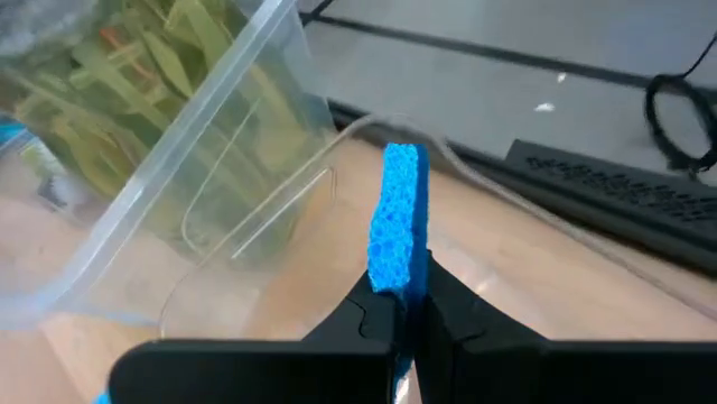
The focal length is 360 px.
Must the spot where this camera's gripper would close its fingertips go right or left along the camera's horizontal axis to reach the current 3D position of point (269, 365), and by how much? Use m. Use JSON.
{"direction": "left", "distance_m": 0.019}

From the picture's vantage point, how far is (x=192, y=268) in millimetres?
213

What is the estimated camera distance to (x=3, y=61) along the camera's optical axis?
0.147 meters

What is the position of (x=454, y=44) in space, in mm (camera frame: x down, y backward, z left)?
(-568, -1286, -337)

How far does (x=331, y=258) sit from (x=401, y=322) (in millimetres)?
211

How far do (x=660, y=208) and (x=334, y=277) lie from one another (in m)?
0.220

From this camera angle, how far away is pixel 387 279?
0.254 ft

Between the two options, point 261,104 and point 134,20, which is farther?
point 261,104

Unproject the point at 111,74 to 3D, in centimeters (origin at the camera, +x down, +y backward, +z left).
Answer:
(-6.2, -17.1, 11.9)

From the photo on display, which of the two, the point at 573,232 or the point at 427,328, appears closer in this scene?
the point at 427,328

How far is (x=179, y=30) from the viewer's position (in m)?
0.192

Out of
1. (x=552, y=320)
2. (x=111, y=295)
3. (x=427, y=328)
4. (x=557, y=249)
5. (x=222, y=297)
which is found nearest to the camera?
(x=427, y=328)

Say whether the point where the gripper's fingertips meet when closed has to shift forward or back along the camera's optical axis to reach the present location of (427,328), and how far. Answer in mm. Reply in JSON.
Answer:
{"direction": "back", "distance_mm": 33}

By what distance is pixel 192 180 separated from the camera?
0.618ft

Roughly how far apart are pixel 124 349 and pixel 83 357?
4.0 cm

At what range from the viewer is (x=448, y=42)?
1.294 m

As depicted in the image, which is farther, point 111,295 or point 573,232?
point 573,232

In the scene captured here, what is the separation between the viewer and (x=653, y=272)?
0.218 meters

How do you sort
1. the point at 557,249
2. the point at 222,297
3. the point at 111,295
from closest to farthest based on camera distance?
1. the point at 111,295
2. the point at 557,249
3. the point at 222,297

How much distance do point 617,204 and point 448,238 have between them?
0.356 ft

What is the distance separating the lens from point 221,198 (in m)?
0.217

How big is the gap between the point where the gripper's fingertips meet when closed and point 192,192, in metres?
0.131

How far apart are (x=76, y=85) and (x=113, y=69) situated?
1.7 cm

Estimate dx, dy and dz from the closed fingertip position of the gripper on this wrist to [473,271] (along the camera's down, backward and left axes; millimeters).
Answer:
(28, -139, -67)

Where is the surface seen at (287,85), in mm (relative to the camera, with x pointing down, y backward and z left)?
(-83, -256, 52)

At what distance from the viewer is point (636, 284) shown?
0.713 ft

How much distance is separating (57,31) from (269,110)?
11.4 cm
